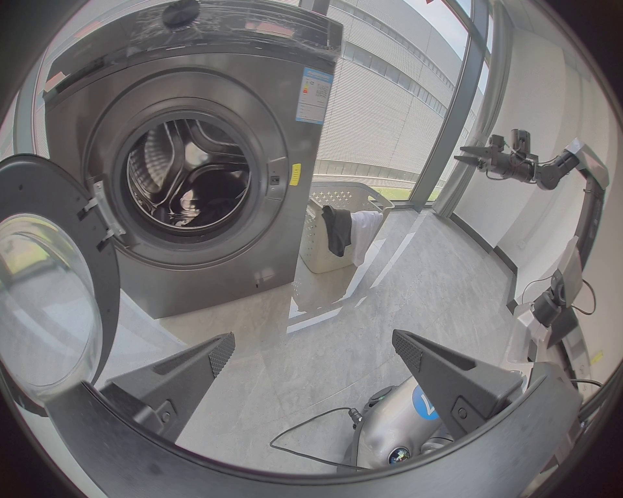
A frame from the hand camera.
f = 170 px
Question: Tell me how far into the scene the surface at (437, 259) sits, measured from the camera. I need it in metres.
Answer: Its depth is about 1.056 metres.

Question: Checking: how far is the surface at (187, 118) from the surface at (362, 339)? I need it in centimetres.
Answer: Close to 81.3 centimetres.

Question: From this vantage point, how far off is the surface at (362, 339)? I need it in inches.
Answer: 23.6 inches or so.

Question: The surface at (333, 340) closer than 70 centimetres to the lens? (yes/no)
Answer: Yes

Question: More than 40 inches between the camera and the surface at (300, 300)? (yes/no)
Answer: No

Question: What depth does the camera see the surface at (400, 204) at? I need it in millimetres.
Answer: It's roughly 1514 millimetres from the lens.

